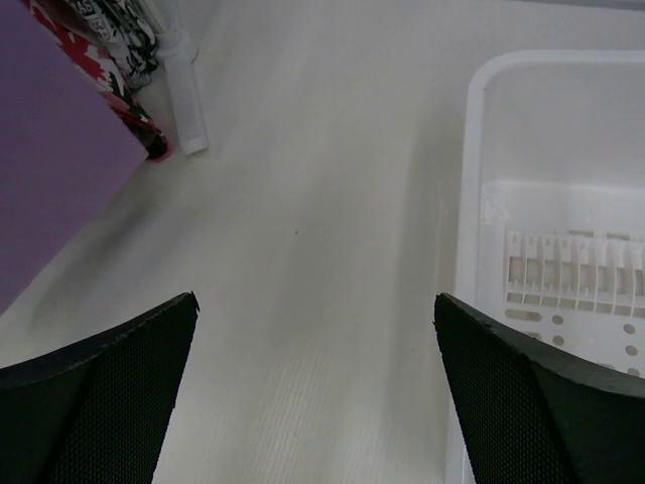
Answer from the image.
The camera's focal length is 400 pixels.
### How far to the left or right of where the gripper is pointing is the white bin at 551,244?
8.8 inches to the right

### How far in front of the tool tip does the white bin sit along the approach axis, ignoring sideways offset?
roughly 6.3 inches

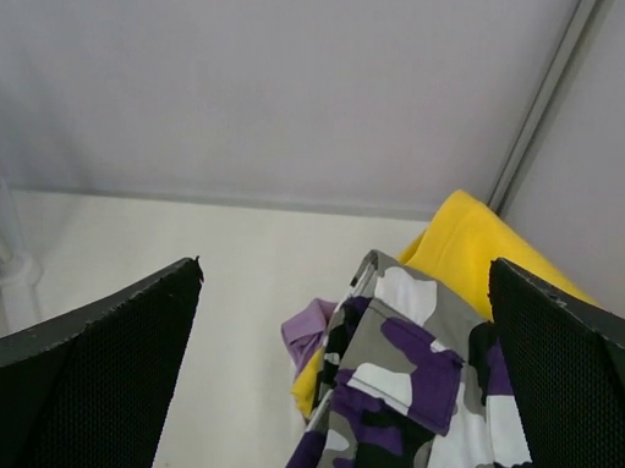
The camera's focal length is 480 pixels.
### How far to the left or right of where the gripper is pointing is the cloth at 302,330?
1.5 inches to the left

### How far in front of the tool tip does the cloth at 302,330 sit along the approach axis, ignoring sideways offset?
roughly 3.6 inches

